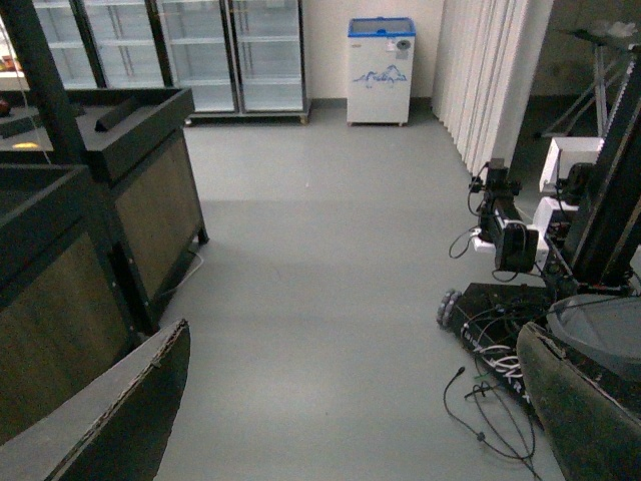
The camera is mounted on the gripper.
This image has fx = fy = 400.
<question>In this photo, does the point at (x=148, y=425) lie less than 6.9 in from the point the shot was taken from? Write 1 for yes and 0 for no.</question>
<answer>1</answer>
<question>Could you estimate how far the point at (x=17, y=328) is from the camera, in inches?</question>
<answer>~32.0 in</answer>
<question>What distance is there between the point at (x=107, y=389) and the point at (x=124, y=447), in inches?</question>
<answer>~0.4 in</answer>
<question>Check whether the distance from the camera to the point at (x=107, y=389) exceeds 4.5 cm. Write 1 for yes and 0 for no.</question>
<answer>1</answer>
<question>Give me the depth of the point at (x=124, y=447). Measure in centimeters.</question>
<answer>~7.3 cm</answer>
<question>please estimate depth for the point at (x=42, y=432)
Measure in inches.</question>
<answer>~2.5 in</answer>
